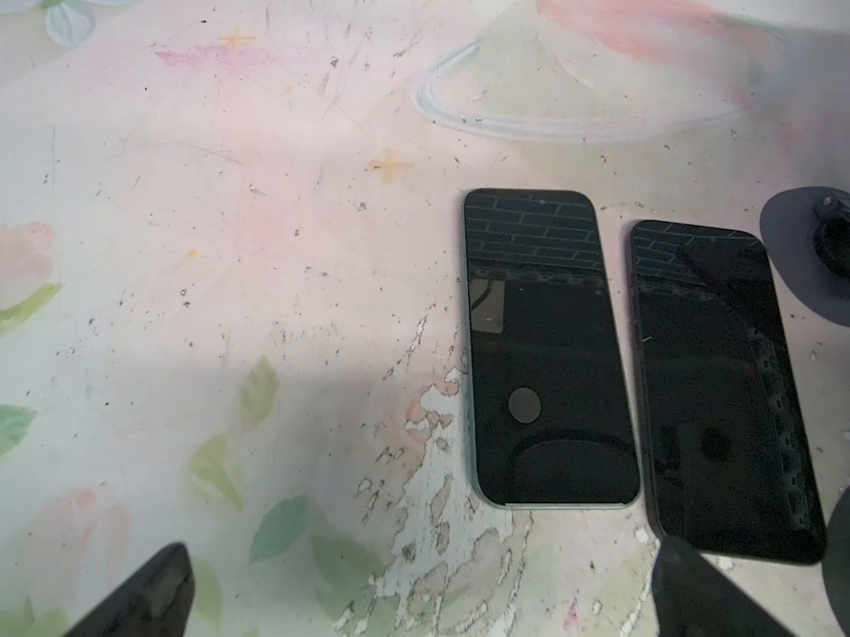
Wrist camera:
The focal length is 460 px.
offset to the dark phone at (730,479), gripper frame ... 0.138 m to the right, 0.072 m down, 0.084 m forward.
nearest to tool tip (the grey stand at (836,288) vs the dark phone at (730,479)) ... The dark phone.
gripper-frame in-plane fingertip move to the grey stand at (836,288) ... 0.229 m to the right, 0.024 m down.
